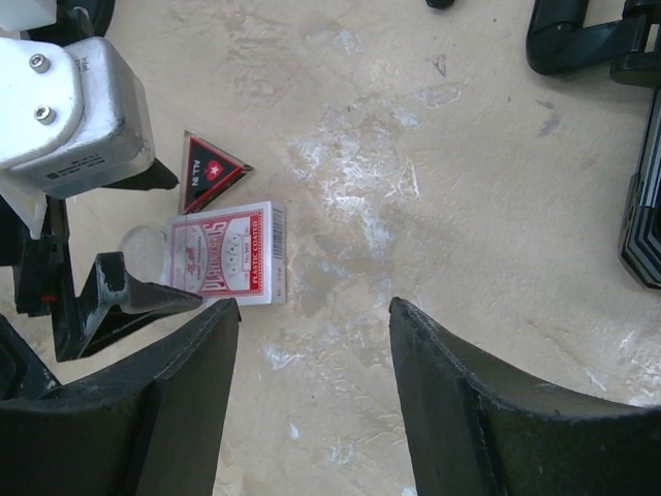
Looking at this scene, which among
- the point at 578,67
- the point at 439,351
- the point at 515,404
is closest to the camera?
the point at 515,404

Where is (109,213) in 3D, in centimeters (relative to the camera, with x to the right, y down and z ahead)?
(-19.0, -3.0, 37.9)

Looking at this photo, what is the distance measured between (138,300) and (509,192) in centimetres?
19.7

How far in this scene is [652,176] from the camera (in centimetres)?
17.0

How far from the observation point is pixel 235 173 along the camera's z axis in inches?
12.38

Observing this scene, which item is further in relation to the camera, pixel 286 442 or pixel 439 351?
pixel 286 442

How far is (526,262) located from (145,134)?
0.188m

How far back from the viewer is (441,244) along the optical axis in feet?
0.827

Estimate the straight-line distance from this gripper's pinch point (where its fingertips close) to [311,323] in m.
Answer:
0.134

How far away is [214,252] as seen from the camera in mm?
299

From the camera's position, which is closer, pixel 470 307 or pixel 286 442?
pixel 470 307

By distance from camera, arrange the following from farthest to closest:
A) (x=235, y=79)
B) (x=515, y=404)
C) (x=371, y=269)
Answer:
(x=235, y=79) > (x=371, y=269) > (x=515, y=404)

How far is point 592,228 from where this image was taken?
22.1 centimetres

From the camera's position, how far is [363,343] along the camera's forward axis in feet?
0.866

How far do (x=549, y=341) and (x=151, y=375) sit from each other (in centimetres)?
20.0

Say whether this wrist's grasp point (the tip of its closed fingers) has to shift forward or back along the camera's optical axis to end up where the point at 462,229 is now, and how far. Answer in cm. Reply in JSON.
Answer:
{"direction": "forward", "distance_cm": 10.1}

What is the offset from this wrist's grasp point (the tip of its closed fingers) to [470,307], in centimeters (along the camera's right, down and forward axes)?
(8.1, 0.3, 9.3)

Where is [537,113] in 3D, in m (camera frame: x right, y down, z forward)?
(0.109, -0.071, 0.240)

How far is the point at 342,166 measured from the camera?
11.28 inches

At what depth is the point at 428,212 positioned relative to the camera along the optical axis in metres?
0.258

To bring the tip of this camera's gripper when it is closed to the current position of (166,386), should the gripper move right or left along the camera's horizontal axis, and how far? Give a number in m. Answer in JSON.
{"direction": "left", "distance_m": 0.022}

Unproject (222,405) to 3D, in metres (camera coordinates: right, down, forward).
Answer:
(-0.031, 0.045, 0.125)

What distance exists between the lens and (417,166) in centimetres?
26.5

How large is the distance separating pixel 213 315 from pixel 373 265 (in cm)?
15.8

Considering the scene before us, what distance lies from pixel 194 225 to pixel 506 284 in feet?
0.668

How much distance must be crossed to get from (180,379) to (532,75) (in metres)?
0.240

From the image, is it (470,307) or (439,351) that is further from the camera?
(470,307)
